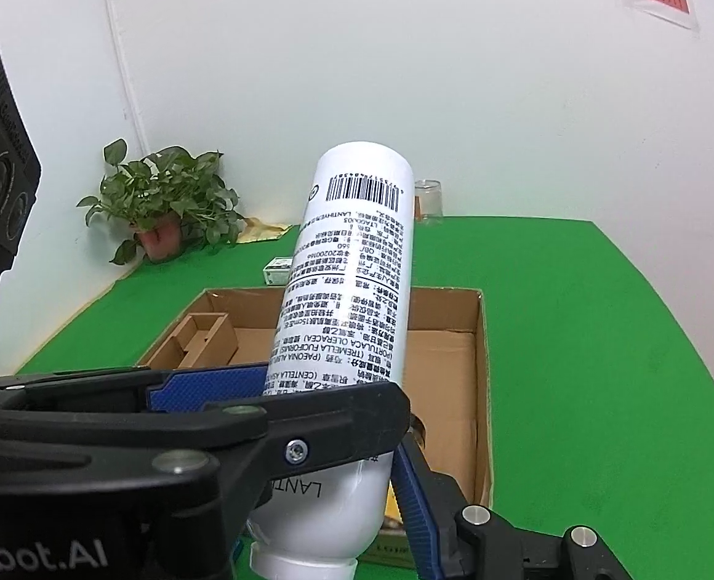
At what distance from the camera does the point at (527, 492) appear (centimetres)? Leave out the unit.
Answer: 30.3
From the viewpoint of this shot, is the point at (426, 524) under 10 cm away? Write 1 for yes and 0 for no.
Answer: 1
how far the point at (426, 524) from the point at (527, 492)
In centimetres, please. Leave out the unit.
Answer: 31.2
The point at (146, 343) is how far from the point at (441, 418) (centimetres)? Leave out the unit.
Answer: 54.9
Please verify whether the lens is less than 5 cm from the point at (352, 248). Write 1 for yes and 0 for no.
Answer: 0
